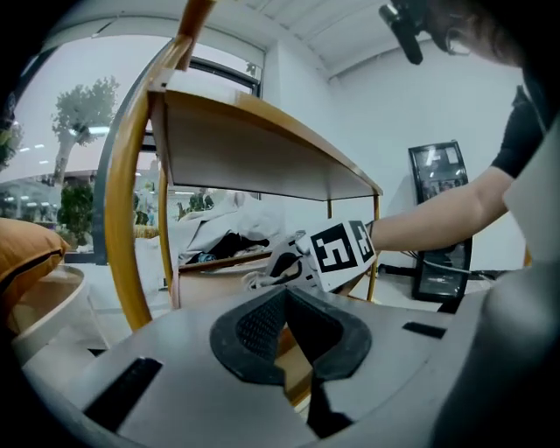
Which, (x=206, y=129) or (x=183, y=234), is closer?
(x=206, y=129)

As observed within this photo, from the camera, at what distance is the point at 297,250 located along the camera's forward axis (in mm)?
212

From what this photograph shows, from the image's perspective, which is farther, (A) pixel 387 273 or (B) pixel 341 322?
(A) pixel 387 273

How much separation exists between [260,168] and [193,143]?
111mm

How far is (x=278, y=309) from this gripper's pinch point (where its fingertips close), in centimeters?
2.6

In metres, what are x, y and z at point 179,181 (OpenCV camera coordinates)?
(-0.224, -0.089, 0.239)

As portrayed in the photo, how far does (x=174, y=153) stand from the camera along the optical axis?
0.121m

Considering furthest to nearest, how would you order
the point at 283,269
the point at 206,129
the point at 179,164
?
the point at 283,269, the point at 179,164, the point at 206,129

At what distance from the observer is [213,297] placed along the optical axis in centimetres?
19.9

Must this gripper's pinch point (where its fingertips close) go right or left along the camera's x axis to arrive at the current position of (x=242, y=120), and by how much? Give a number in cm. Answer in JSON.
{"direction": "left", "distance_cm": 3.8}

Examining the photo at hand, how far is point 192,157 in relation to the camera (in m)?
0.141

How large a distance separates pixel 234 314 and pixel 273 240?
0.688 metres

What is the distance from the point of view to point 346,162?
186 millimetres

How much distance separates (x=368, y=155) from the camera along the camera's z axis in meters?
1.158

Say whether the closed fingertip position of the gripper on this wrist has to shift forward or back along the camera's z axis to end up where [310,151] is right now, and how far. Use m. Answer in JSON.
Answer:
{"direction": "forward", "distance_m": 0.034}

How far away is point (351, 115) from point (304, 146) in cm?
181.7

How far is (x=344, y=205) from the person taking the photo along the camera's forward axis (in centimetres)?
125.4

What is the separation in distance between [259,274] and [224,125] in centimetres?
21.8

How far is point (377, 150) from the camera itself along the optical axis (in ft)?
3.579

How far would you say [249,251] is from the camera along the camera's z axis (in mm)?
590

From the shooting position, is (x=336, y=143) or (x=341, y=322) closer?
(x=341, y=322)

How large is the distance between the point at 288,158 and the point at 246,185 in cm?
18.5

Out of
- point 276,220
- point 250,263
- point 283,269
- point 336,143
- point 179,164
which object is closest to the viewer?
point 179,164

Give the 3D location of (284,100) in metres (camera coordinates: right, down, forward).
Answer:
(0.015, -0.844, 0.719)

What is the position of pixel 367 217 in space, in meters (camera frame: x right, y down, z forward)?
(0.808, -0.047, 1.127)

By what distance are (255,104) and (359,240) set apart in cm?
16.4

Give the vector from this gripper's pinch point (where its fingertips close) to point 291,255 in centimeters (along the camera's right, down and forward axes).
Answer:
(0.8, 0.4, 11.0)
